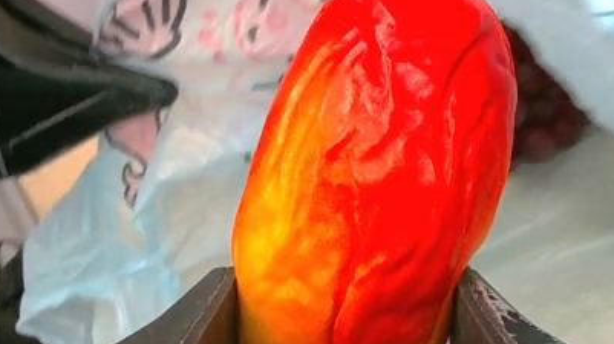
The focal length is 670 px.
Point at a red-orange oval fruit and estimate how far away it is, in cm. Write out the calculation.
Pixel: (378, 194)
Opposite edges: (248, 173), (468, 258)
Apparent span = sqrt((468 - 248)**2 + (258 - 173)**2) = 236 px
True span ~ 4.5 cm
Depth = focal length * true span / apparent span = 670 * 4.5 / 236 = 12.8 cm
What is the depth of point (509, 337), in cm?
10.0
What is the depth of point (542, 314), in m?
0.354
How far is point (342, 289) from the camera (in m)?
0.117
